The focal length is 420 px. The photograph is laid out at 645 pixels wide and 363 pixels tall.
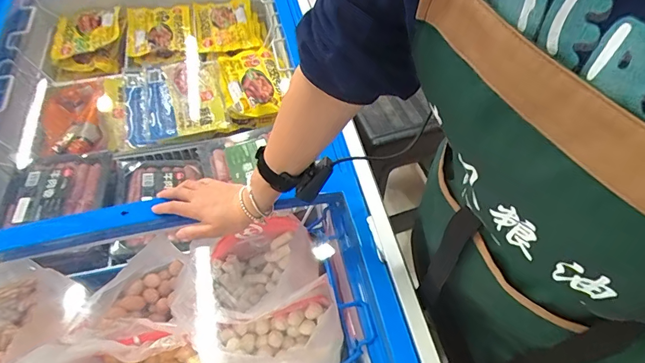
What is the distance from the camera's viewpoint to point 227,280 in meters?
0.788

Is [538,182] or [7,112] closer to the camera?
[538,182]

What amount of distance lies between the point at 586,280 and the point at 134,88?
41.22 inches

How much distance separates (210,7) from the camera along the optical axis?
4.324ft

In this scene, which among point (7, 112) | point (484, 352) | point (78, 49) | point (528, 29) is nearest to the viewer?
point (528, 29)

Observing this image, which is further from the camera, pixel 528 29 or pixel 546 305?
pixel 546 305

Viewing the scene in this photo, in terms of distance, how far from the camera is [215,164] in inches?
33.75

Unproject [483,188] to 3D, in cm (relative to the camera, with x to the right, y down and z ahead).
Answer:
(10.9, 0.5, 28.2)

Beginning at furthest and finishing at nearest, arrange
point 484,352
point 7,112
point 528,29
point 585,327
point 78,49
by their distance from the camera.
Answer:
point 78,49 → point 7,112 → point 484,352 → point 585,327 → point 528,29

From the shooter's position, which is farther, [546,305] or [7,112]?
[7,112]

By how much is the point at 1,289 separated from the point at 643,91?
2.747 ft

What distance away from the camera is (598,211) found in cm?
21.8

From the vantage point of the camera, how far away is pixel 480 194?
11.41 inches

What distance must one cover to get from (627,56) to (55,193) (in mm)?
863

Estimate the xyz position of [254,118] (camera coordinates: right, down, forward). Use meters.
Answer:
(-0.163, -0.152, 0.999)

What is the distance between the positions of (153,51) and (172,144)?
400mm

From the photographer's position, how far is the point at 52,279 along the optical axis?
0.710 meters

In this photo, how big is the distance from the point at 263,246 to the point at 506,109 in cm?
65.3

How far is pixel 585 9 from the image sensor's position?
198 millimetres

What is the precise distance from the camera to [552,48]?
0.221 m

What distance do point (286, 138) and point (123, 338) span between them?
1.359ft

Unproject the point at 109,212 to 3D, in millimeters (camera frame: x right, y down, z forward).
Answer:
(-319, 46, 622)

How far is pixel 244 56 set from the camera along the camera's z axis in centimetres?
109.4
